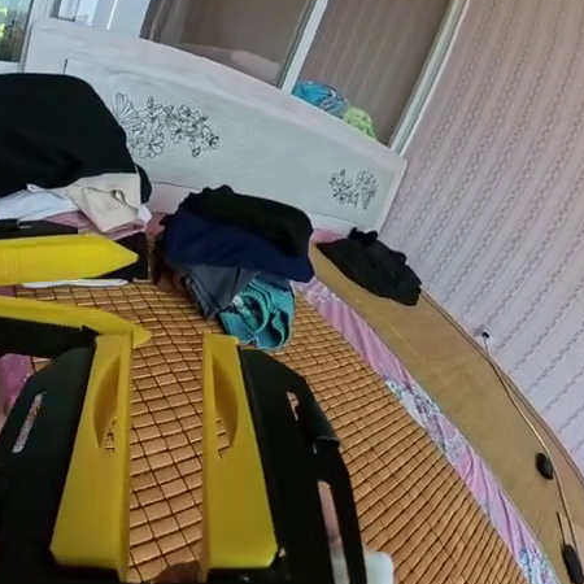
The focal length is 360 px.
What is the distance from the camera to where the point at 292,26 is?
130.5 cm

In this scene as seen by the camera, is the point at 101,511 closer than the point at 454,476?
Yes

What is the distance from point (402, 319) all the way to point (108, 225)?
1.233 meters

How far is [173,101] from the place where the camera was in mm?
1041

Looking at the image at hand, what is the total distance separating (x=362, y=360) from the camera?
3.510 feet

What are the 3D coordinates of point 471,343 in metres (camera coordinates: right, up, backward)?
(0.916, -0.227, -1.788)

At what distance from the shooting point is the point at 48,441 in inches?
2.40

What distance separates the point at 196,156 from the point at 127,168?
1.997 feet

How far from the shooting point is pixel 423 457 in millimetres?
863

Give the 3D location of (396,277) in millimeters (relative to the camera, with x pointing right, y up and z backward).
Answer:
(496, 74, -1752)

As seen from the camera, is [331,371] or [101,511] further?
[331,371]

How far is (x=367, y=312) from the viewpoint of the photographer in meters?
1.386

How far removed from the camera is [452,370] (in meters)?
1.398

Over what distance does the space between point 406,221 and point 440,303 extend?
0.477 m

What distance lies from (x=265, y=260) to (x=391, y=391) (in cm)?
53.6

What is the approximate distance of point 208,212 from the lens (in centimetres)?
81.9

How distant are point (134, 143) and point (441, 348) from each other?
4.544 feet

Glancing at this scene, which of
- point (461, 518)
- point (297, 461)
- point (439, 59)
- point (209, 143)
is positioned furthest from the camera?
point (439, 59)

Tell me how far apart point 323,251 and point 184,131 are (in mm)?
798

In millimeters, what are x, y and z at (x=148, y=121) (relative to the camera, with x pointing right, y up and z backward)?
(-409, 546, -1019)

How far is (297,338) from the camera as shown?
38.74 inches

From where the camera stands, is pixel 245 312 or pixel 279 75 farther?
pixel 279 75

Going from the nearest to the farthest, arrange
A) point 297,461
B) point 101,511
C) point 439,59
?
point 101,511, point 297,461, point 439,59
